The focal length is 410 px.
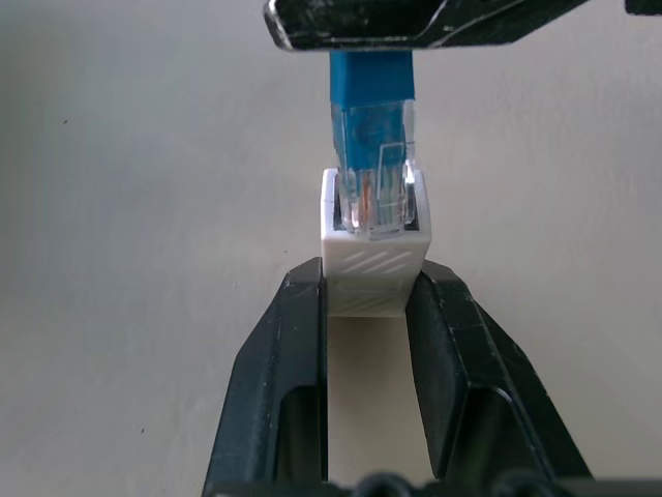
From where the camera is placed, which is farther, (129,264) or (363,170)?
(129,264)

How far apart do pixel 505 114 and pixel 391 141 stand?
3.46 inches

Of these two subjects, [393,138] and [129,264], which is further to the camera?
[129,264]

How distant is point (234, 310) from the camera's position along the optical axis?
0.102m

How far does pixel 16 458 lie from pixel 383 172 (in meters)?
0.097

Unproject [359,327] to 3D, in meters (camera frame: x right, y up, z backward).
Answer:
(0.007, -0.019, -0.100)

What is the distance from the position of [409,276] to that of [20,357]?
0.298 feet

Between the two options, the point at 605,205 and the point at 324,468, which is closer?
the point at 324,468

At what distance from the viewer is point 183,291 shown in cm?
10.3

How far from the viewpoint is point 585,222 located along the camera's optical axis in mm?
123

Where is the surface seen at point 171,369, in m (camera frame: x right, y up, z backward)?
(-0.038, -0.028, -0.095)

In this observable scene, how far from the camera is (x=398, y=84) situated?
0.065 metres

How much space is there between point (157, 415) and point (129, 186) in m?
0.061

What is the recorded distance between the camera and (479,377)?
0.202 feet

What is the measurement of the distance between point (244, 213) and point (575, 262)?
9.5 centimetres

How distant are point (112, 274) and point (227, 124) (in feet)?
0.179

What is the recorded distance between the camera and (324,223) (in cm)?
7.8

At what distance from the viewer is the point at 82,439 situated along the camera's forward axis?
88 millimetres

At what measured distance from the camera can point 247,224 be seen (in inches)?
4.39

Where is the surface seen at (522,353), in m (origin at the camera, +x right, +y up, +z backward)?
(0.031, -0.017, -0.065)

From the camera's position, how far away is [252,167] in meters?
0.118
